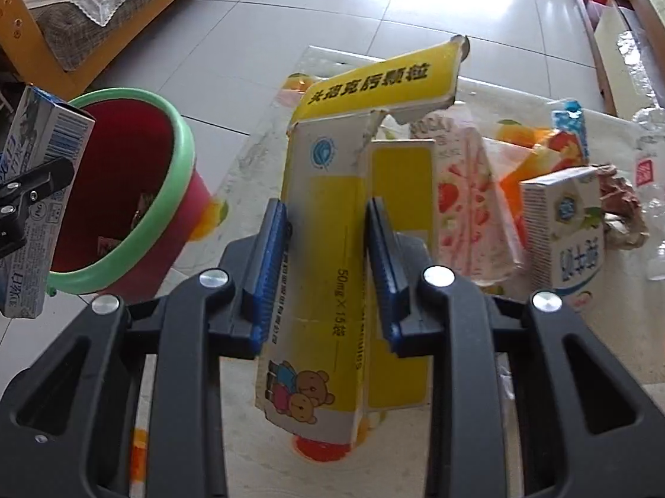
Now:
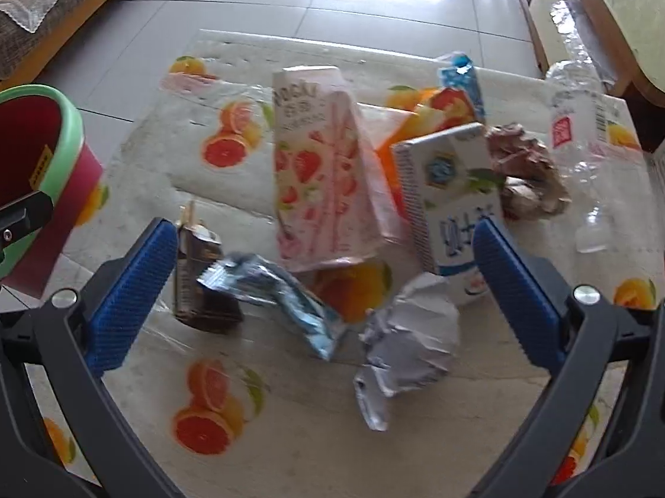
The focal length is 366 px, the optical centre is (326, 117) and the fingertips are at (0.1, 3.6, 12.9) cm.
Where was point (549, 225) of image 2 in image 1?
[628, 255]
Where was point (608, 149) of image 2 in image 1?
out of view
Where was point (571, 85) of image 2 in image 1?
[652, 129]
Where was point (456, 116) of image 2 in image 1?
[570, 157]
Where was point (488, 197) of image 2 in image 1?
[596, 231]
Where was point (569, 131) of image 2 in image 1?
[651, 173]
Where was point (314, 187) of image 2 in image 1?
[452, 217]
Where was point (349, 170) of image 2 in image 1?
[482, 202]
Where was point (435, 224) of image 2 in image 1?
[557, 253]
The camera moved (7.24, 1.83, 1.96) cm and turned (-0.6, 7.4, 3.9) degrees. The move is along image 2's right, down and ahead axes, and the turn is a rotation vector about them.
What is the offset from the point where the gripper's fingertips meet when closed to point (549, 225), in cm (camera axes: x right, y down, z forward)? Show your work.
Same point in image 1: (628, 255)
Lens distortion: too large to triangulate
Estimated depth ≈ 25.1 cm
Right of the camera ≈ 18.4 cm
Down from the camera ≈ 8.9 cm
Offset = (right, down, depth) - fingertips = (18.4, 8.9, 25.1) - (0.1, 3.6, 12.9) = (18.3, 5.3, 12.2) cm
Between the fingers? no
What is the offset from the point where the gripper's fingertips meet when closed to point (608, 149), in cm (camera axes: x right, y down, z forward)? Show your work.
Same point in image 1: out of view, so can't triangulate
Estimated depth ≈ 24.3 cm
Right of the camera ≈ 24.2 cm
Down from the camera ≈ 2.8 cm
Offset = (right, down, depth) - fingertips = (24.2, 2.8, 24.3) - (0.1, 3.6, 12.9) = (24.1, -0.8, 11.4) cm
Between the fingers? no
